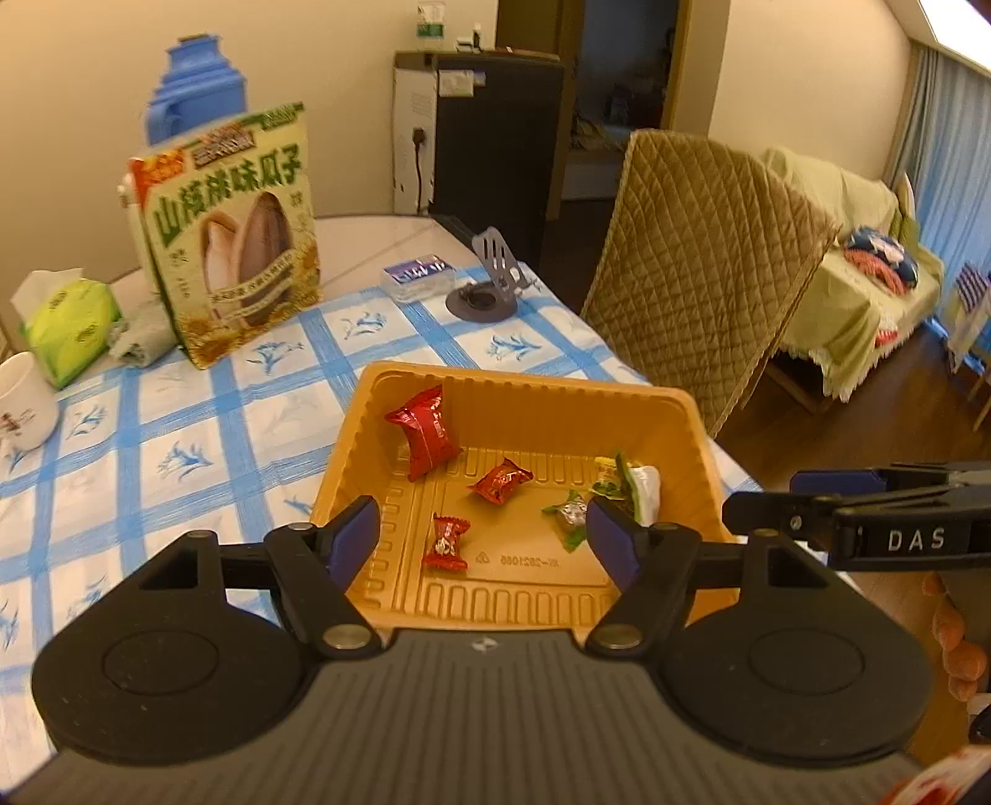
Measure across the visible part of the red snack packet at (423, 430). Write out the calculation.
Real size ≈ 5.7 cm
Edge pixels: (411, 398), (437, 465)
Size in the image = √((437 - 411)² + (465 - 398)²) = 72 px
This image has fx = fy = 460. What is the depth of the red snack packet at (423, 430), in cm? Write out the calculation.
Distance = focal length × real size / size in the image = 460 × 5.7 / 72 = 36.4 cm
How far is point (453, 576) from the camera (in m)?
0.31
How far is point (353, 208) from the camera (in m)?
1.15
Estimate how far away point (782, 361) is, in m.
1.74
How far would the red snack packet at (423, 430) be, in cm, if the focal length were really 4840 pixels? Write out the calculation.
Distance = focal length × real size / size in the image = 4840 × 5.7 / 72 = 383.2 cm
